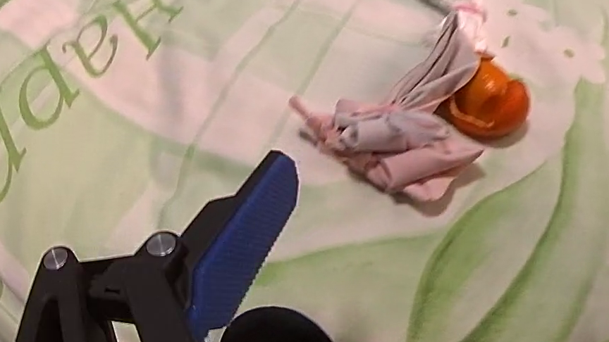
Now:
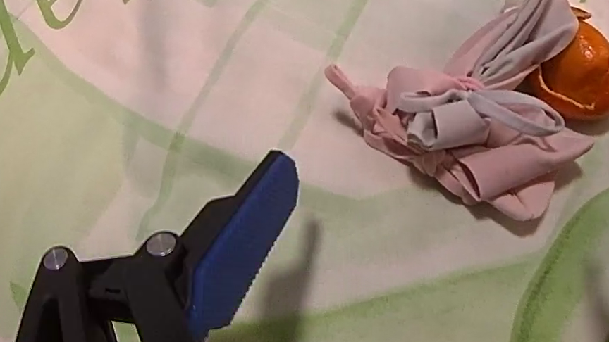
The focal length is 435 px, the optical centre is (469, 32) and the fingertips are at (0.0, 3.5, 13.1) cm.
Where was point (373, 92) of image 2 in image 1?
[325, 116]
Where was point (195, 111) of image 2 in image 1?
[202, 133]
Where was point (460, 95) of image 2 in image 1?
[381, 115]
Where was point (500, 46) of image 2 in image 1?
[416, 81]
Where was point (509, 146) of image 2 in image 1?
[415, 150]
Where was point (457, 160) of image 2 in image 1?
[379, 160]
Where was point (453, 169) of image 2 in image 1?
[376, 166]
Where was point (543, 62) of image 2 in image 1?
[453, 92]
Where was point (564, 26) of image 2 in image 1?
[467, 65]
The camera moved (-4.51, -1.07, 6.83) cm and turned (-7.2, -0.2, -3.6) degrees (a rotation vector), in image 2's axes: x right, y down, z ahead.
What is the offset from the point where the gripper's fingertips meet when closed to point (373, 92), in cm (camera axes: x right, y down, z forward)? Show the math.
Same point in image 1: (325, 116)
Lens distortion: too large to triangulate
Depth ≈ 17.1 cm
Right of the camera = (x - centre x) · depth / focal length = (373 - 469) · 17.1 / 435 = -3.8 cm
Down from the camera = (y - centre y) · depth / focal length = (92 - 32) · 17.1 / 435 = 2.4 cm
Offset = (right, down, depth) - fingertips = (-3.8, 2.4, 17.1) - (0.0, 3.5, 13.1) = (-3.8, -1.1, 4.0) cm
Is that point where the fingertips would close? no
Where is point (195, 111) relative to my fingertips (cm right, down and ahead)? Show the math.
Same point in image 1: (202, 133)
Lens distortion: too large to triangulate
Depth ≈ 14.6 cm
Right of the camera ≈ -10.9 cm
Down from the camera ≈ 3.2 cm
Offset = (right, down, depth) - fingertips = (-10.9, 3.2, 14.6) - (0.0, 3.5, 13.1) = (-10.9, -0.3, 1.5) cm
Is that point where the fingertips would close? no
